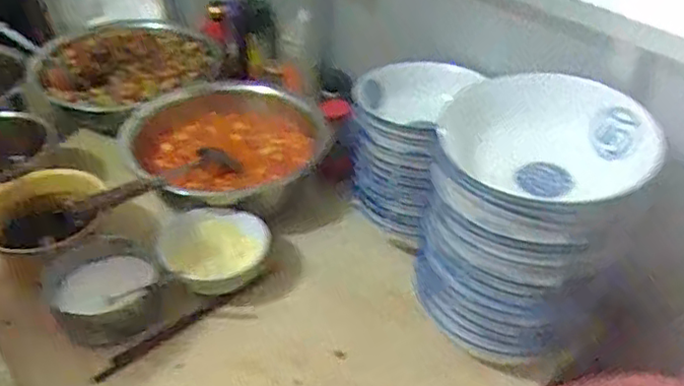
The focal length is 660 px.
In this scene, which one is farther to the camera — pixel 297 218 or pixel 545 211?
pixel 297 218

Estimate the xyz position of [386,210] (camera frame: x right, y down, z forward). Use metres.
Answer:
(0.060, 0.024, 0.898)

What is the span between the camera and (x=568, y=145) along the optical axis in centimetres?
74.2

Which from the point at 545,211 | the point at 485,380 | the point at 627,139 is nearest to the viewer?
the point at 545,211

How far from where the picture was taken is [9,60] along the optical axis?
1113 mm

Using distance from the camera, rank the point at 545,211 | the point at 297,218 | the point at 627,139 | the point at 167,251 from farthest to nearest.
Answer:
the point at 297,218 → the point at 167,251 → the point at 627,139 → the point at 545,211

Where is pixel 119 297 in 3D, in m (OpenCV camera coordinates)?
(-0.269, 0.125, 0.791)

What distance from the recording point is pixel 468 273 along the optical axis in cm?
68.8

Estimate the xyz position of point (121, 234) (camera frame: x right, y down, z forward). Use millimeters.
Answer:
(-286, 53, 851)

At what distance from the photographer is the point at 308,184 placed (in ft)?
3.169

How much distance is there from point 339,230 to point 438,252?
0.289 metres

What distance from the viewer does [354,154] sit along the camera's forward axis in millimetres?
847

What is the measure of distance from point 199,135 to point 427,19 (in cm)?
45.1

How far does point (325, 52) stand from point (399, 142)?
13.24 inches

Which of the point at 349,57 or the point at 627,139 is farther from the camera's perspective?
the point at 349,57

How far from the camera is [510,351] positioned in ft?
2.361

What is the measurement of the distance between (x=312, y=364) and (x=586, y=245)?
0.351m

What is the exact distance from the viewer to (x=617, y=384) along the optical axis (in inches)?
29.86

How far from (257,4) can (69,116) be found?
1.240 feet

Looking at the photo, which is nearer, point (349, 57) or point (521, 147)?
point (521, 147)

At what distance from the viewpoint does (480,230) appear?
0.645 m

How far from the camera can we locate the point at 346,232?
0.969 meters

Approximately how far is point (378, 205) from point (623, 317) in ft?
1.110
